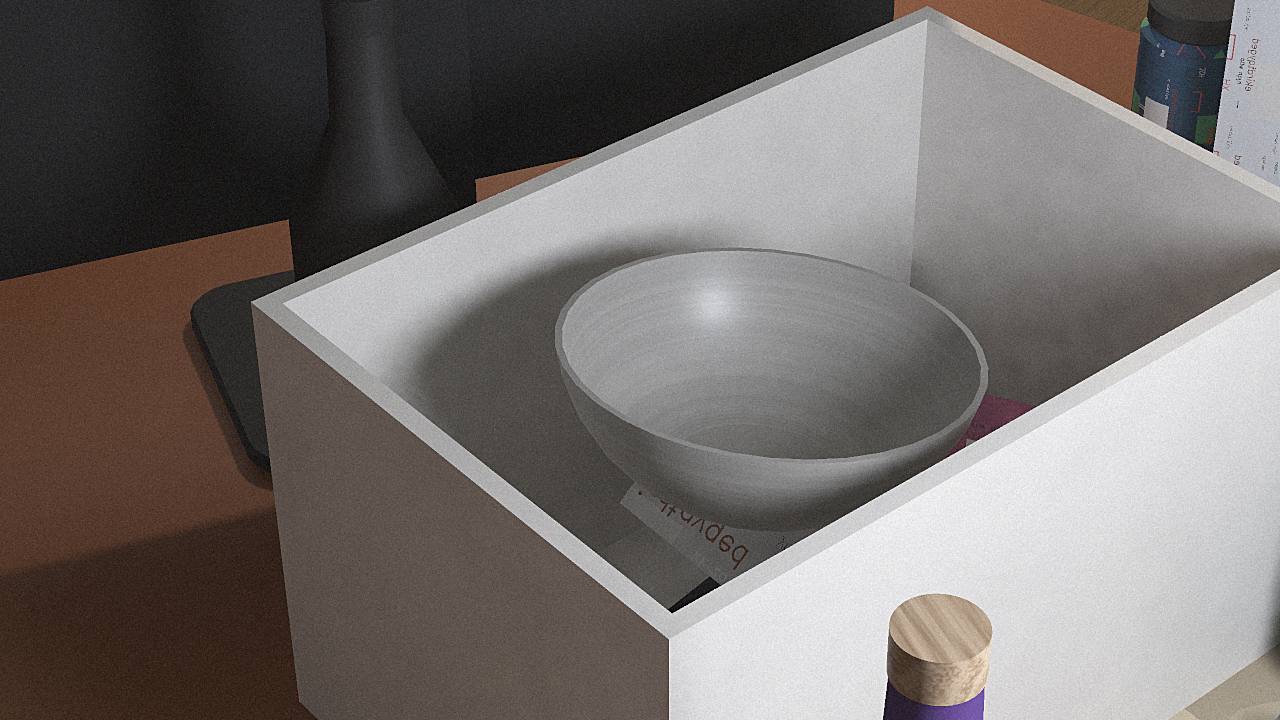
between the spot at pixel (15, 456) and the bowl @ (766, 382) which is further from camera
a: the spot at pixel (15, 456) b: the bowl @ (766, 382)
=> a
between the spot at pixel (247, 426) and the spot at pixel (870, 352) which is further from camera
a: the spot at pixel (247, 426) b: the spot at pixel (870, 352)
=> a
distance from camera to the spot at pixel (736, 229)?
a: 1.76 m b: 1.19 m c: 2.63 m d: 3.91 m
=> b
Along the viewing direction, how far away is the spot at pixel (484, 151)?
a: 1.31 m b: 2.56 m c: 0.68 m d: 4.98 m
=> a
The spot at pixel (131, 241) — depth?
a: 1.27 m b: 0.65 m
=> a
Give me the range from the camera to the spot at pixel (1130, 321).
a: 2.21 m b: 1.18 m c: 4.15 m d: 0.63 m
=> b
